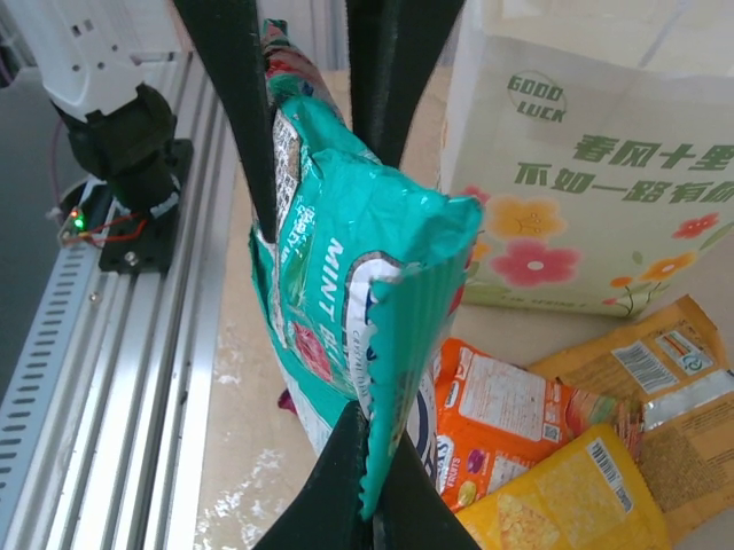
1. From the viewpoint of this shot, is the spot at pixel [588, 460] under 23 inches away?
yes
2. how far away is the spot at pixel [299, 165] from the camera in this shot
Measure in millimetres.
roughly 81 millimetres
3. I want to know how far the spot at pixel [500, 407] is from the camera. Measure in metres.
roughly 0.35 metres
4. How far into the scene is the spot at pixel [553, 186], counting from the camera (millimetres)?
roughly 286 millimetres
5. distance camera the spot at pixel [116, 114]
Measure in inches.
roughly 15 inches
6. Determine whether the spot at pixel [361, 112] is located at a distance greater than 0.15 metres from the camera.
no
